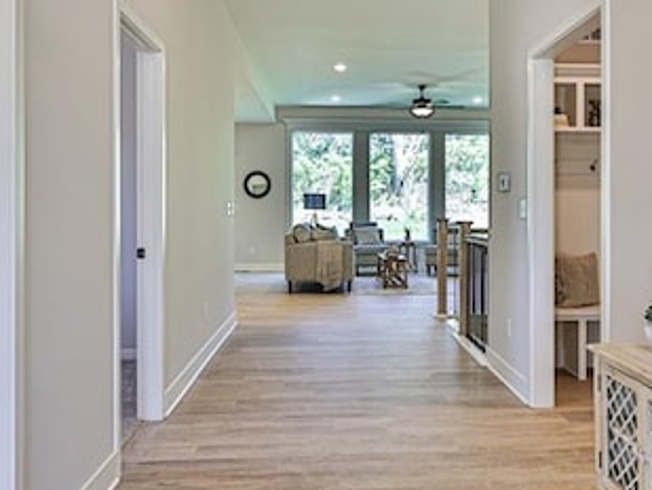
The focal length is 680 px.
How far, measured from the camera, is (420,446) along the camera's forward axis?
3.29m

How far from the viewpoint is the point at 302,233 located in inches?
365

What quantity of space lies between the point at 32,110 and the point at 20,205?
0.32 metres

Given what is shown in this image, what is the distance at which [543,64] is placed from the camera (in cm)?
366

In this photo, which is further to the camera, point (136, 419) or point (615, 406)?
point (136, 419)

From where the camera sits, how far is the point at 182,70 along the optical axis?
4.13 metres

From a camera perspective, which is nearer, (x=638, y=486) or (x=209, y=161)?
(x=638, y=486)

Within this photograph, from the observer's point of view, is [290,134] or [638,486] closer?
[638,486]

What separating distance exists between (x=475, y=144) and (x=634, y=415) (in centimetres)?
1073

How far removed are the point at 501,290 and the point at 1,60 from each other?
3.38 metres

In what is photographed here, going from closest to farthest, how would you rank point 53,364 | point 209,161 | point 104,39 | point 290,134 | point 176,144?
point 53,364
point 104,39
point 176,144
point 209,161
point 290,134

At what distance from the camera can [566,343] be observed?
463 centimetres

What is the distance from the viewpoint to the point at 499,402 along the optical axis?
13.0ft

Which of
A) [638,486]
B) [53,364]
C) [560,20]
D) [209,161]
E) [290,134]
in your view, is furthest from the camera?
[290,134]

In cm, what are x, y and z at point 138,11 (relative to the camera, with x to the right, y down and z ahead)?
(-87, -110, 318)

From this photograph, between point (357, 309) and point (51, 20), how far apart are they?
228 inches

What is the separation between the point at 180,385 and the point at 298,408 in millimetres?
753

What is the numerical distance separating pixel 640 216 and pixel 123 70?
332cm

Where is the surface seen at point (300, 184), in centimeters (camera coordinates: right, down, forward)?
(-42, -109, 1207)

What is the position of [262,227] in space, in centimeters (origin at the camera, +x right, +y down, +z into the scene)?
(-110, -34, 1211)

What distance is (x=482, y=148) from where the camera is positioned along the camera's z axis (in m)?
12.1

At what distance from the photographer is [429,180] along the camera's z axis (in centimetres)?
1211

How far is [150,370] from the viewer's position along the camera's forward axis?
372 centimetres
